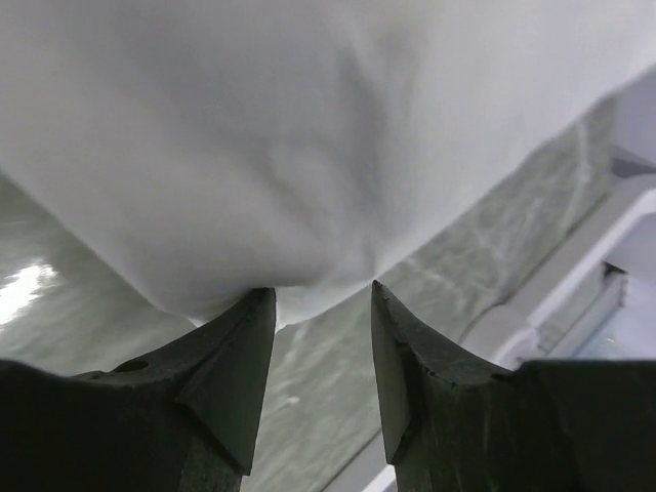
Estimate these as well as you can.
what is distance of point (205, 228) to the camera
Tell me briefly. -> Point (205, 228) lies at roughly 12.4 centimetres from the camera.
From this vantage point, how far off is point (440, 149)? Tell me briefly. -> The distance from the camera to point (440, 149) is 16.4 centimetres.
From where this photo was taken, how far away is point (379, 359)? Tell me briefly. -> In this image, the depth of point (379, 359) is roughly 12.4 centimetres.
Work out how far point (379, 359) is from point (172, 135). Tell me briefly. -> Taking depth into account, point (379, 359) and point (172, 135) are 8.8 centimetres apart.
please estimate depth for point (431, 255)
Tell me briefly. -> From where the picture was taken, point (431, 255) is about 21.1 centimetres away.
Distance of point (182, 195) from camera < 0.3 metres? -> yes
